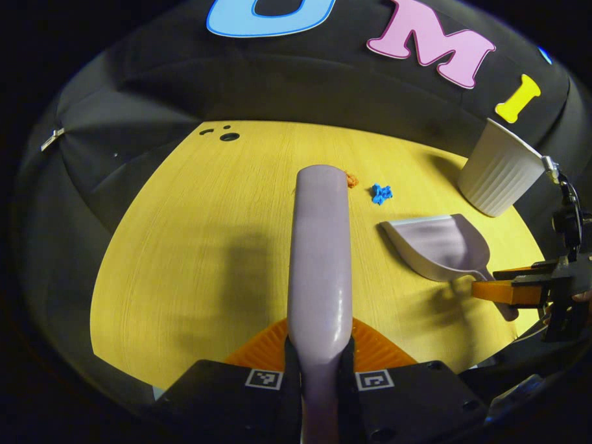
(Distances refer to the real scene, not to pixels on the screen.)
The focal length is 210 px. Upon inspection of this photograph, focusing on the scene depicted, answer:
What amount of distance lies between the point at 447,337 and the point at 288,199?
1.238 ft

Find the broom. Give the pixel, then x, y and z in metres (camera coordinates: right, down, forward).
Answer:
[319, 248], at (0.013, 0.017, 0.116)

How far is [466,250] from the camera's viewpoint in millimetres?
291

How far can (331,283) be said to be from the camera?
4.21 inches

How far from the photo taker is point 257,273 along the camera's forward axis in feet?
0.875

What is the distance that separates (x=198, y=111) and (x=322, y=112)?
1.275 ft

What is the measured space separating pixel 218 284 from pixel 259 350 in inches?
7.01

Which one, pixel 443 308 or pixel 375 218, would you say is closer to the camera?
pixel 443 308

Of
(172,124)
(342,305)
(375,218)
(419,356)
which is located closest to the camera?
(342,305)

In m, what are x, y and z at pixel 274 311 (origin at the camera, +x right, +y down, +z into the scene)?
(-0.029, 0.124, 0.233)

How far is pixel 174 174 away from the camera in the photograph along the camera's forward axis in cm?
39.4

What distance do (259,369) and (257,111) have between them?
2.190 ft

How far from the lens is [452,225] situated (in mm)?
338

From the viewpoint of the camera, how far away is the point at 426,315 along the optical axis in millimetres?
231

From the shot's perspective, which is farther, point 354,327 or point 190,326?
point 190,326

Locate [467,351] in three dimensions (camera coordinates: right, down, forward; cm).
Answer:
(26.3, 23.6, 17.6)

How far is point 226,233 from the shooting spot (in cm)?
30.6

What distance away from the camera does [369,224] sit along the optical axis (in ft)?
1.141
